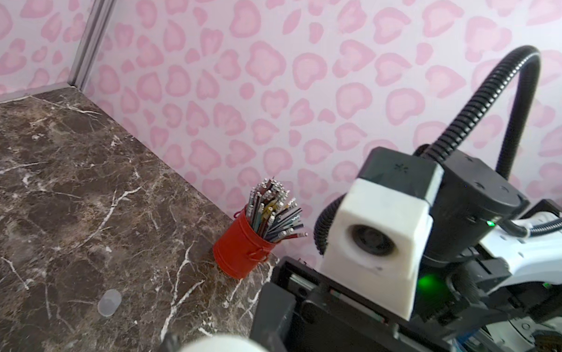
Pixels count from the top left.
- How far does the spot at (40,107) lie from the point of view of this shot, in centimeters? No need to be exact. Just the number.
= 56
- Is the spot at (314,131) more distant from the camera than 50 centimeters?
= yes
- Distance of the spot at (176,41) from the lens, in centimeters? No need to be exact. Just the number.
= 69
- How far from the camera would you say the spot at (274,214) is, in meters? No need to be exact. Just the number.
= 0.54
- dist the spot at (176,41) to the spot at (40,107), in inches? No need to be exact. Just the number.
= 13
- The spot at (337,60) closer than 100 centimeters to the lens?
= yes
